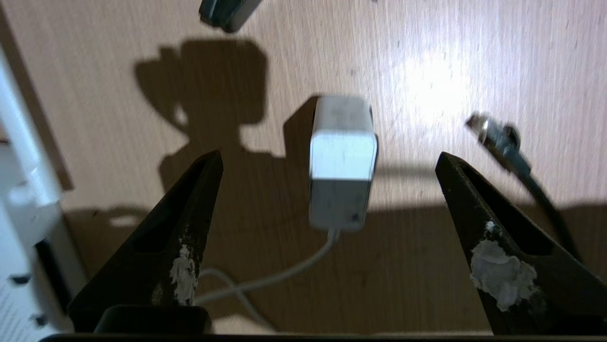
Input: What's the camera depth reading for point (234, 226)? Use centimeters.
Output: Looks like 22.3cm.
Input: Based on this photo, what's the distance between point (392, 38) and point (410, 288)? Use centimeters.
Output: Around 17.4cm.
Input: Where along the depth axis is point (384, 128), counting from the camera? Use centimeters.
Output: 19.6cm from the camera.
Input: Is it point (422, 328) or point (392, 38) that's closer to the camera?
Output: That's point (392, 38).
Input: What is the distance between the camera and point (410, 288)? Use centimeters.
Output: Depth: 23.0cm.
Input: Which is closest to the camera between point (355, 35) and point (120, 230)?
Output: That would be point (355, 35).
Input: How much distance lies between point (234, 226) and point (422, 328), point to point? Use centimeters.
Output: The distance is about 16.5cm.
